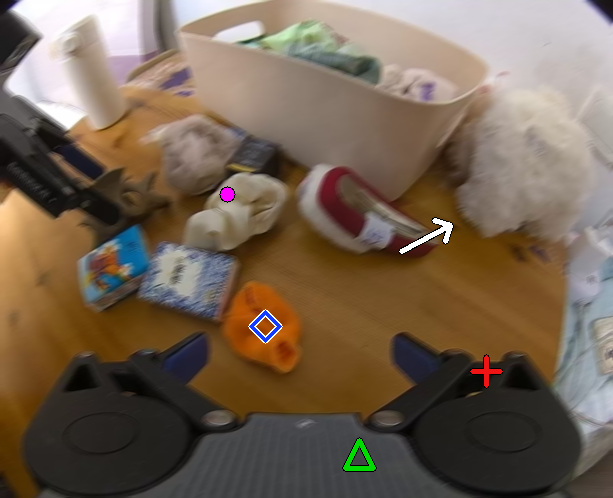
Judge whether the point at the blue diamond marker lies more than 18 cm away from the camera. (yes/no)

no

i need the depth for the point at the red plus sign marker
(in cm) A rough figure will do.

6

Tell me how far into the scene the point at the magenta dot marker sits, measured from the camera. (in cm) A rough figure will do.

16

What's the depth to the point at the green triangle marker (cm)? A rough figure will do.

4

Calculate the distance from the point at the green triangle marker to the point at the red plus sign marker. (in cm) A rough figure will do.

6

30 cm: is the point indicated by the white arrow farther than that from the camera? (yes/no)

no

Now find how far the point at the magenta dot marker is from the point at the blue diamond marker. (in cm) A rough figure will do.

10

